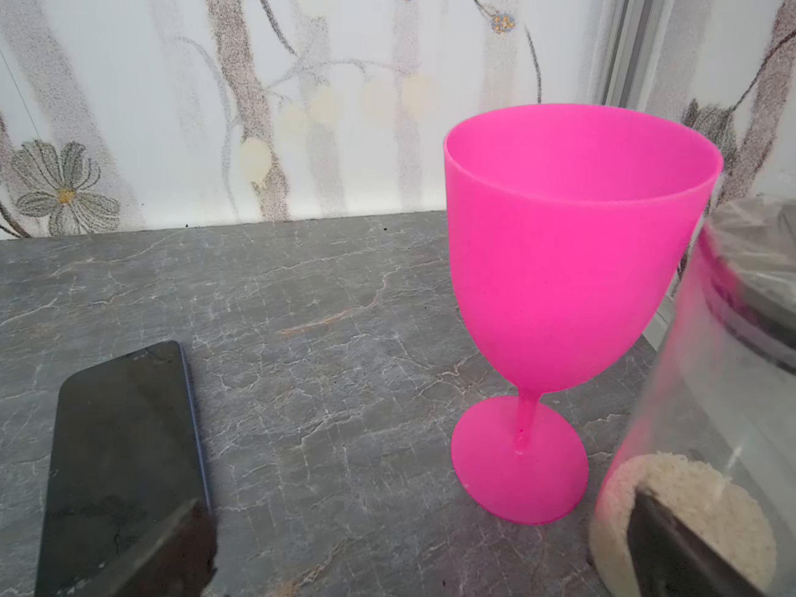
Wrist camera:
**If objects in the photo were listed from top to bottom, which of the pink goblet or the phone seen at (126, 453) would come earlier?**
the pink goblet

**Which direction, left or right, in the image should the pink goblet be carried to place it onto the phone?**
left

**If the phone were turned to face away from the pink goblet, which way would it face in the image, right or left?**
left

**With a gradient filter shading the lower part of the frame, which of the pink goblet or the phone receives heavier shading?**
the phone

